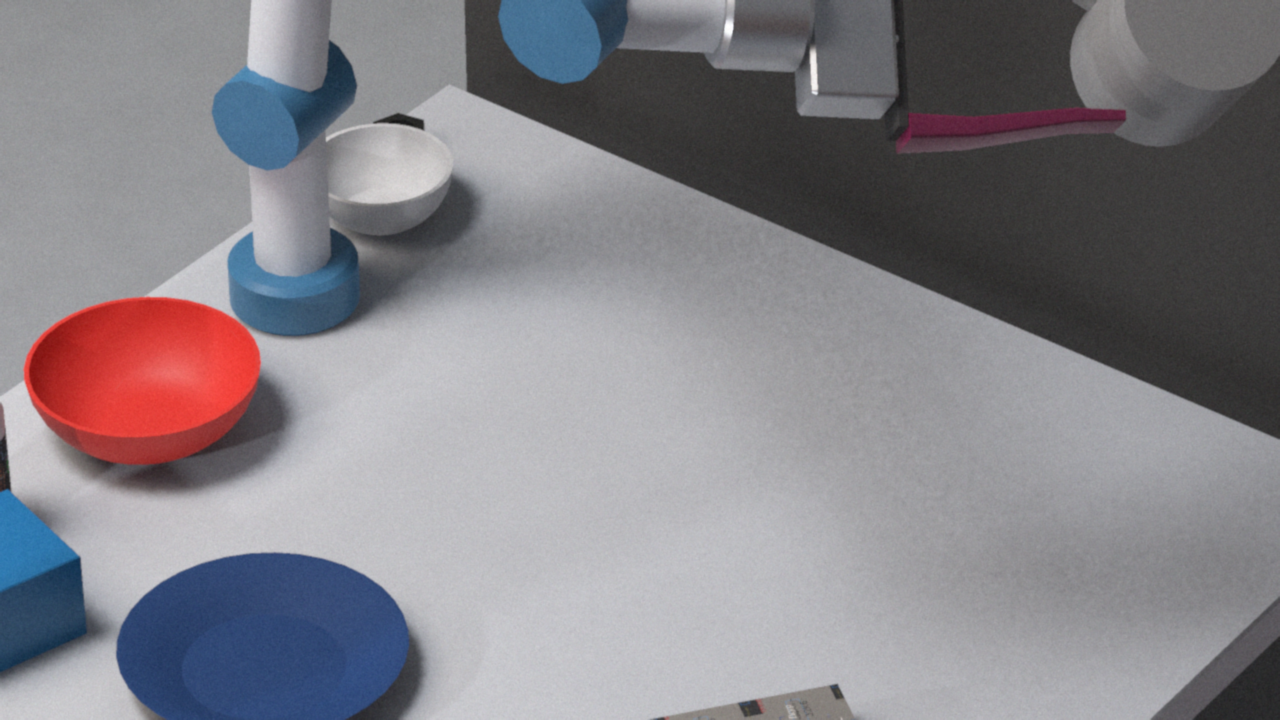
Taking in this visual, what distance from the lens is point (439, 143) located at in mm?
3215

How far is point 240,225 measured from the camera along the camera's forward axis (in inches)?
181.41

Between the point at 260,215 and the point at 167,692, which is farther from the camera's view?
the point at 260,215

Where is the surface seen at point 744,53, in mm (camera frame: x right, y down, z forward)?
(53, -157, 2662)

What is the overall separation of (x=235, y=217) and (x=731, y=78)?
145.9 centimetres

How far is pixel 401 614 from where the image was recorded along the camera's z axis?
287.3cm

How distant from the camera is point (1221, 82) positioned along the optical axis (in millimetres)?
2685

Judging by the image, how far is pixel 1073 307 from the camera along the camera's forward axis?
10.273 feet

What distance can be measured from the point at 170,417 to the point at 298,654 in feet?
0.768

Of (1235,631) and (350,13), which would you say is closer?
(1235,631)

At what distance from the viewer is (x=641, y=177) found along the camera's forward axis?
3253 millimetres

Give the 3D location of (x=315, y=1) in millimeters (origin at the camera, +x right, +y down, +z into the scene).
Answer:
(-187, -206, 2992)

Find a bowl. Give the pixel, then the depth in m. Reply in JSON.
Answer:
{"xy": [385, 177], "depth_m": 3.237}

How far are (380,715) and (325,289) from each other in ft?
1.177

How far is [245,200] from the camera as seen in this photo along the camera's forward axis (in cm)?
463.9

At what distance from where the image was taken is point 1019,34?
3050 millimetres

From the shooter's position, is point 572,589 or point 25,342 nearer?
point 572,589

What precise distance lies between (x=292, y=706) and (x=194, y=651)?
0.074m
